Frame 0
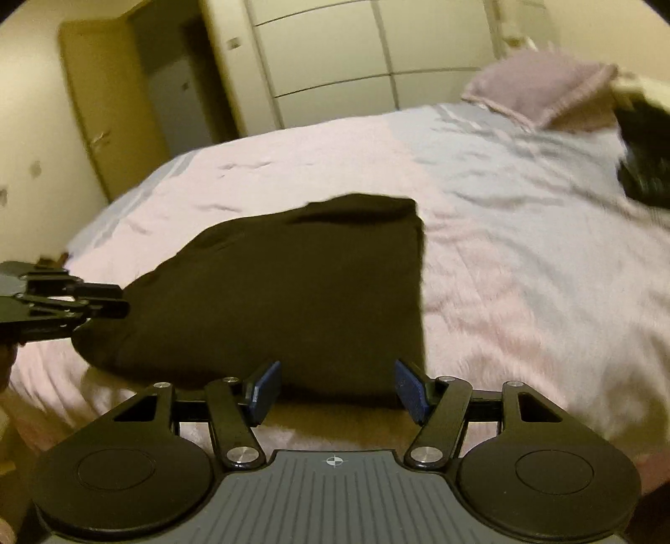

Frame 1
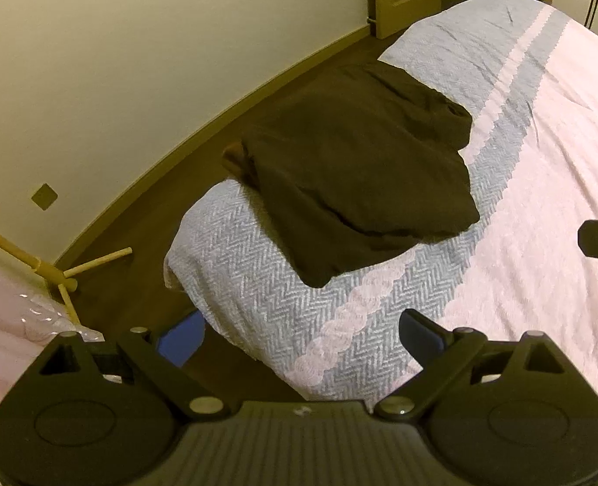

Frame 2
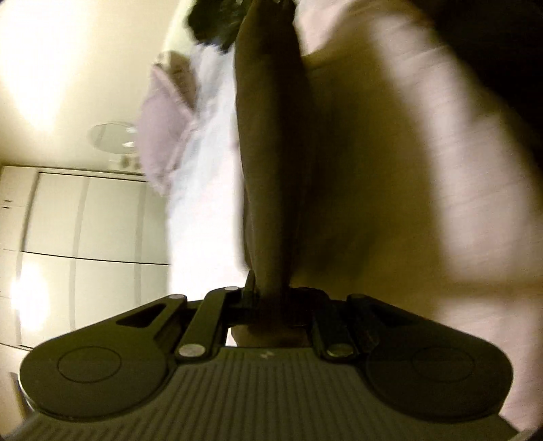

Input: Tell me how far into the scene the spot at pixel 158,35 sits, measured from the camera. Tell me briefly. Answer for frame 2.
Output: Somewhere near 1.08 metres.
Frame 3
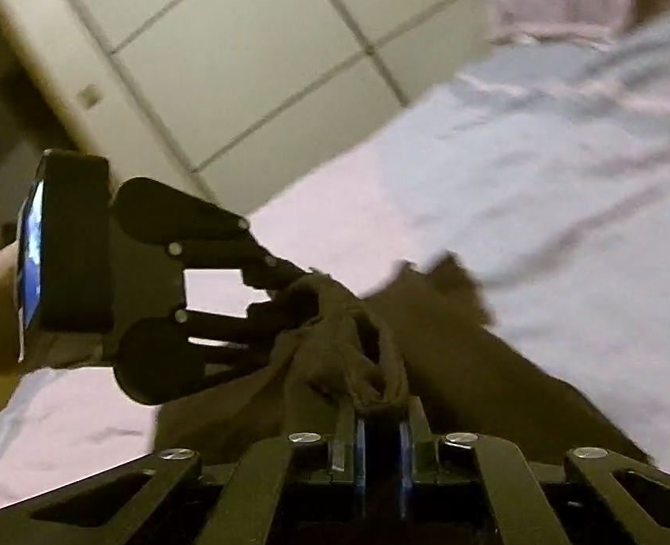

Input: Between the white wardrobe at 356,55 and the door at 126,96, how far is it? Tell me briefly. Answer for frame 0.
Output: Just about 1.75 metres.
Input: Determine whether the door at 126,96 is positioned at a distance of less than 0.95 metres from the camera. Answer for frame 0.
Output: No
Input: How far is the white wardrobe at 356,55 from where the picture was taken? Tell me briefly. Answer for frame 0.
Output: Somewhere near 1.69 metres.
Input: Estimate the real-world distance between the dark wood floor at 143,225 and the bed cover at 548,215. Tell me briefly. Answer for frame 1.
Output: That's roughly 1.33 metres.
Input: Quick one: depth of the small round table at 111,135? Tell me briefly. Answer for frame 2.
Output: Depth: 1.80 metres.
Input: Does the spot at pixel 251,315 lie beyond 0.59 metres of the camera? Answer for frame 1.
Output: No
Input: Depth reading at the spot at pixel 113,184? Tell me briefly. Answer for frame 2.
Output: Maybe 2.19 metres.
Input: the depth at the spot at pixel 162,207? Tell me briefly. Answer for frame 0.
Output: Estimated at 0.49 metres.
